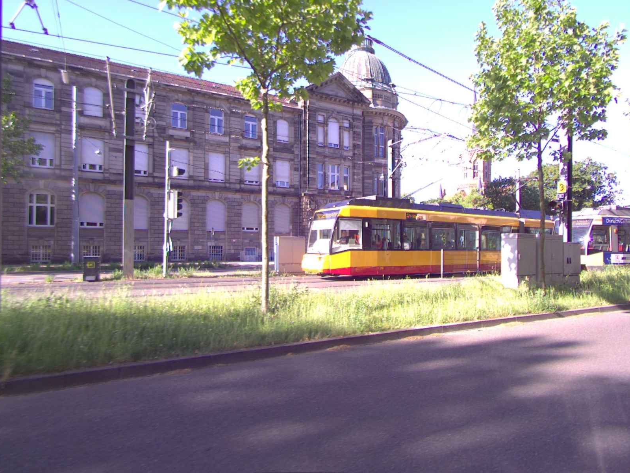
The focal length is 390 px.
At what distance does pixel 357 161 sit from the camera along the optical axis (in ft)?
144

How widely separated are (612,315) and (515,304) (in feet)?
6.39

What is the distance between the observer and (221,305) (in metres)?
7.47

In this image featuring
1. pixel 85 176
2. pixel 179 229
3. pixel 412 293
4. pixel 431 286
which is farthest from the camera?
pixel 179 229

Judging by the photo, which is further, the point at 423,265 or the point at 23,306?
the point at 423,265

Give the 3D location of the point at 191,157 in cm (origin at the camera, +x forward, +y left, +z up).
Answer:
(3578, 1147, 704)

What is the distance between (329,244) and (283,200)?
25.0 meters

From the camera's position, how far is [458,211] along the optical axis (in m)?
19.1

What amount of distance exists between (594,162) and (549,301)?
89134 mm

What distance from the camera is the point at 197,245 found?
1411 inches

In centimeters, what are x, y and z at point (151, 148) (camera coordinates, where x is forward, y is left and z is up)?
(3409, 1456, 749)

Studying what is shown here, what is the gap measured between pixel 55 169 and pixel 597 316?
35419 mm

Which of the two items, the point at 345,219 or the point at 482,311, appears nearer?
the point at 482,311

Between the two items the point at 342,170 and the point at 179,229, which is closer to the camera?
the point at 179,229

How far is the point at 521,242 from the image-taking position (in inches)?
470

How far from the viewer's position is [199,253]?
3585cm

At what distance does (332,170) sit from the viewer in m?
42.8

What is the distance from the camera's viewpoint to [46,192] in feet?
117

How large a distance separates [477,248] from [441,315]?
14.0 metres

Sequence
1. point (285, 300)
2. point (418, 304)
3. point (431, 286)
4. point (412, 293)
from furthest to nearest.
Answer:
point (431, 286) > point (412, 293) > point (418, 304) > point (285, 300)

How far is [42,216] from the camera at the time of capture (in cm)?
3551

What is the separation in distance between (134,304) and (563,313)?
8412mm

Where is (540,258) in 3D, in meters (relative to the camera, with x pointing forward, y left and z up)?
(10.84, -6.17, -0.58)
